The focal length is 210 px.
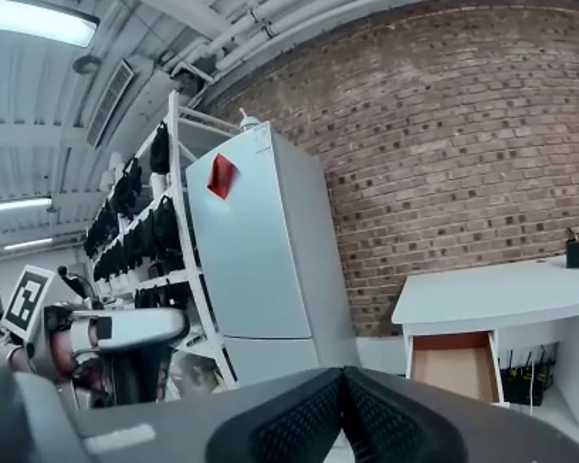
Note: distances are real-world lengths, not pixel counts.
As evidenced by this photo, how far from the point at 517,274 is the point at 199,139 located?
1.96 m

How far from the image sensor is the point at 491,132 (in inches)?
30.99

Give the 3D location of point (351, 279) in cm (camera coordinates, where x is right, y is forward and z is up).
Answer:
(38.4, 128.1, -29.8)

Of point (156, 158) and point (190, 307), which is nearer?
point (156, 158)

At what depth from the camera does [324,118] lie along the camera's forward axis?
1.34 meters

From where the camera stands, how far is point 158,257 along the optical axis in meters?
1.30

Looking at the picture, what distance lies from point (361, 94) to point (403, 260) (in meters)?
1.06

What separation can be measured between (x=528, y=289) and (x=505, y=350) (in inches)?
23.95

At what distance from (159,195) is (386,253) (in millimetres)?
1396

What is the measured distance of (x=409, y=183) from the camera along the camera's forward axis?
41.89 inches

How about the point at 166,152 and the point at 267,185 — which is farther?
the point at 166,152

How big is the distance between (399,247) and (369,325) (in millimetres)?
553

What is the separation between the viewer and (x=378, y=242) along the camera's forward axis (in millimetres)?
1177

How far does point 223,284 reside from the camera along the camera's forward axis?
0.97 meters

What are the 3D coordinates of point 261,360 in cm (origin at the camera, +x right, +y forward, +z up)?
(-15.0, 89.1, -58.0)

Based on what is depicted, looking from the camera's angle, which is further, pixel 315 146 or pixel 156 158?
pixel 315 146

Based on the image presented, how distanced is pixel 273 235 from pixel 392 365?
113.1 cm

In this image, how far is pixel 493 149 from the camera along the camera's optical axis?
2.592 ft

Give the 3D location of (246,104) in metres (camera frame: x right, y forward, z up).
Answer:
(-0.390, 1.725, 1.051)

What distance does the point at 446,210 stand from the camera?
95.2 centimetres

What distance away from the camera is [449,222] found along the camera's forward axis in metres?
0.94
